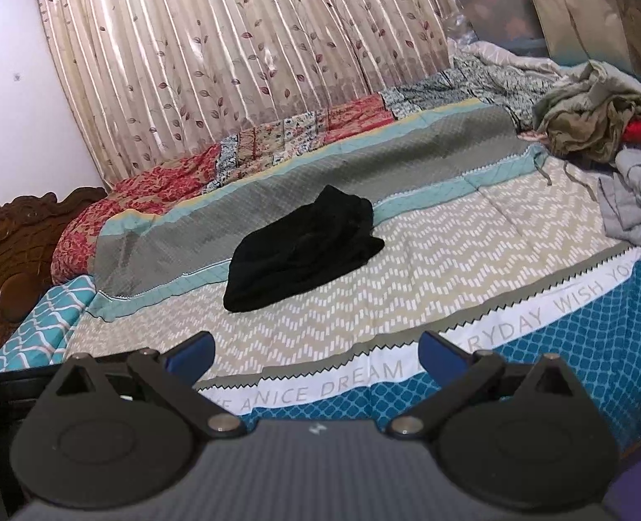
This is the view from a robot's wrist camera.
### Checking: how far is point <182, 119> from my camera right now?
Around 1294 millimeters.

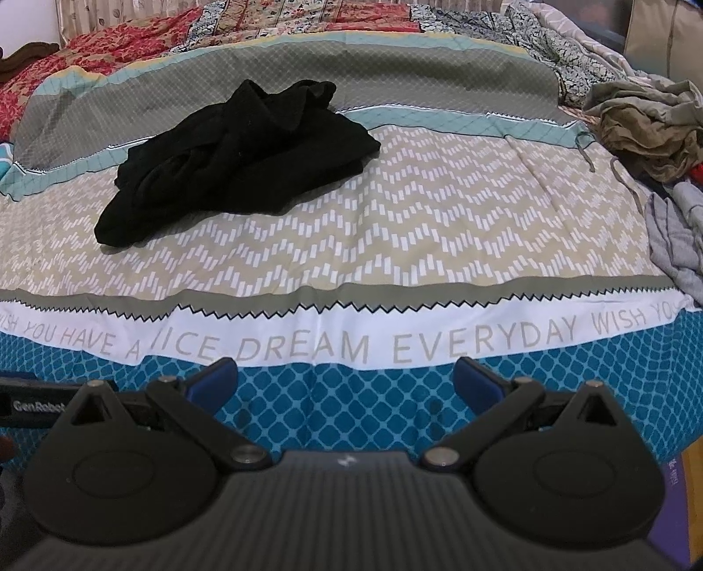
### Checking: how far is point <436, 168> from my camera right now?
Around 327 millimeters.

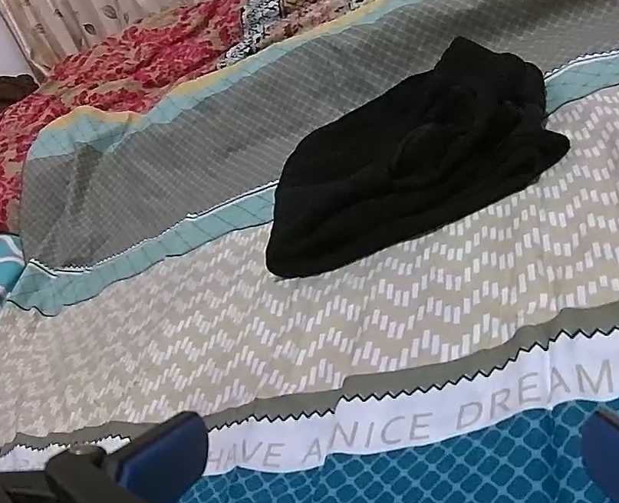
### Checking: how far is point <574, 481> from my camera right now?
Around 218 millimeters.

